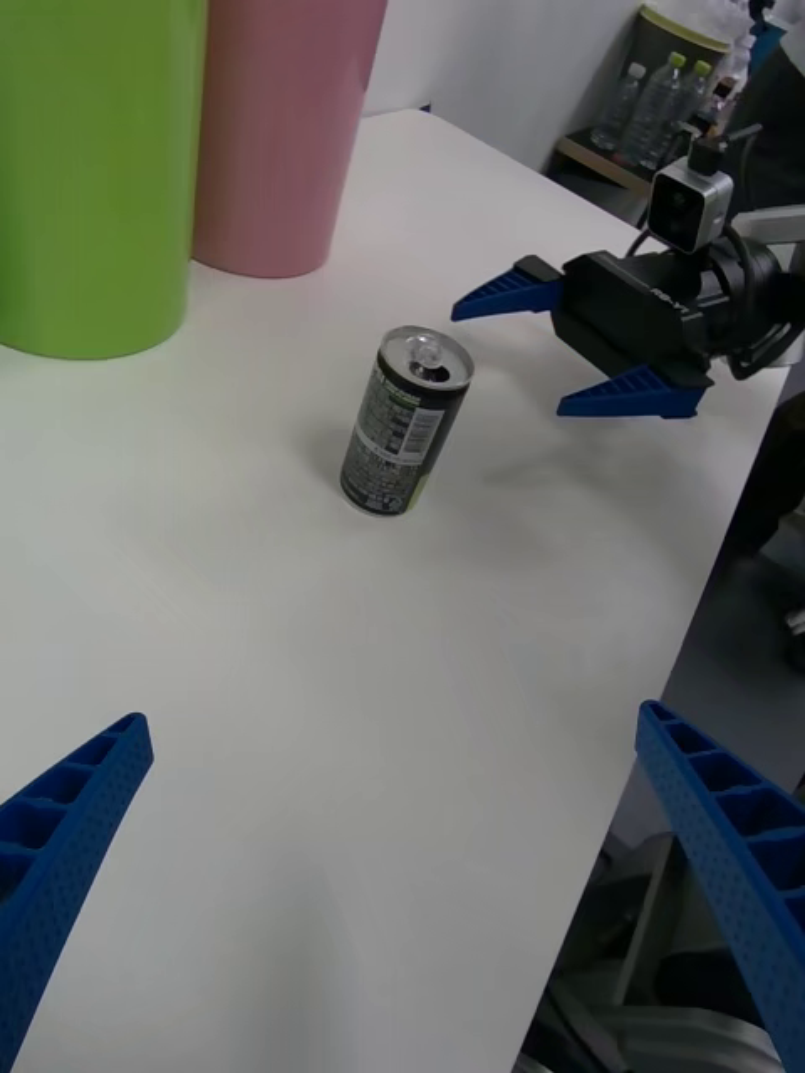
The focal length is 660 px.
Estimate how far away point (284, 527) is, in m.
0.379
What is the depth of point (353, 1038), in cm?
24.2
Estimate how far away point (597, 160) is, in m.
1.400
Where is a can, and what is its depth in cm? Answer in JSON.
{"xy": [403, 419], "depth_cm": 34.9}
